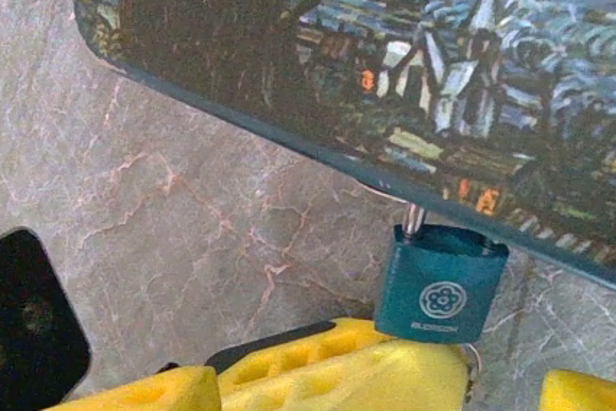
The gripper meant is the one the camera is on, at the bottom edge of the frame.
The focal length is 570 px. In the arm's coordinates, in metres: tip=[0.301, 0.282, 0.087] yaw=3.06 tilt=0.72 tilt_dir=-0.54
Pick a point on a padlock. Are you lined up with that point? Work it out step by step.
Padlock: pixel (440, 287)
Where the gripper would land, going straight down: (546, 286)
Gap right in the picture: about -0.008 m
Gap up in the picture: about 0.009 m
Picture right, in the arm's axes = (cos(yaw), sin(yaw)) = (cos(3.06), sin(3.06)) = (-0.997, 0.082)
Picture up, in the arm's axes = (-sin(yaw), cos(yaw)) = (-0.082, -0.997)
Move = gap right * picture right + gap up * picture up = -0.008 * (-0.997, 0.082) + 0.009 * (-0.082, -0.997) = (0.007, -0.010) m
New position = tip + move = (0.301, 0.282) + (0.007, -0.010) = (0.308, 0.272) m
Distance to move = sqrt(0.007^2 + (-0.010)^2) = 0.012 m
Lined up (within 0.02 m)? 0.012 < 0.02, so yes
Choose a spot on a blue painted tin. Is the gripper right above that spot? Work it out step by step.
Blue painted tin: pixel (490, 29)
Where the gripper would land, going straight down: (546, 286)
Gap right in the picture: about 0.021 m (as if seen from straight overhead; perspective puts the point's pixel left of the landing spot)
Gap up in the picture: about 0.057 m
Picture right, in the arm's axes = (cos(yaw), sin(yaw)) = (cos(3.06), sin(3.06)) = (-0.997, 0.082)
Picture up, in the arm's axes = (-sin(yaw), cos(yaw)) = (-0.082, -0.997)
Move = gap right * picture right + gap up * picture up = 0.021 * (-0.997, 0.082) + 0.057 * (-0.082, -0.997) = (-0.026, -0.055) m
New position = tip + move = (0.301, 0.282) + (-0.026, -0.055) = (0.275, 0.227) m
Distance to move = sqrt((-0.026)^2 + (-0.055)^2) = 0.061 m
Lined up (within 0.02 m)? 0.061 >= 0.02, so no
